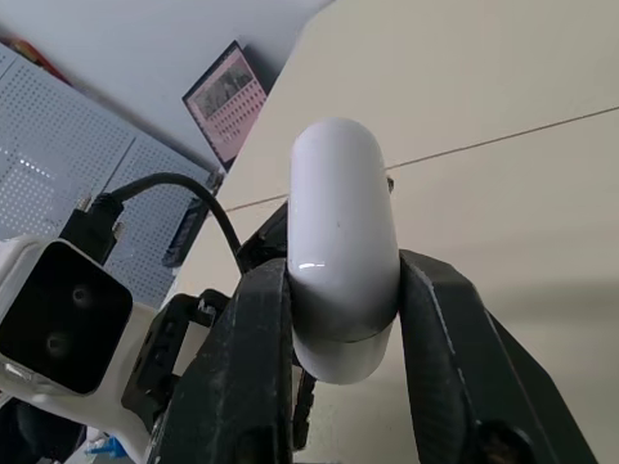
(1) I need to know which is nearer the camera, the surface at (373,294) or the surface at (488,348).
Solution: the surface at (488,348)
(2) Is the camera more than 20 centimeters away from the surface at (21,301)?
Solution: no
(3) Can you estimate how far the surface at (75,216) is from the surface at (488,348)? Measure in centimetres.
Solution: 16.9 centimeters
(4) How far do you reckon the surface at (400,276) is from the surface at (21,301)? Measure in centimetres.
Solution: 12.2 centimeters
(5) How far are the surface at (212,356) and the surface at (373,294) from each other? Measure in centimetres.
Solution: 3.3 centimeters
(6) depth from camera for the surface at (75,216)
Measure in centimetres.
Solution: 19.0 centimeters
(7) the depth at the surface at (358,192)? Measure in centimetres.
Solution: 9.9 centimeters
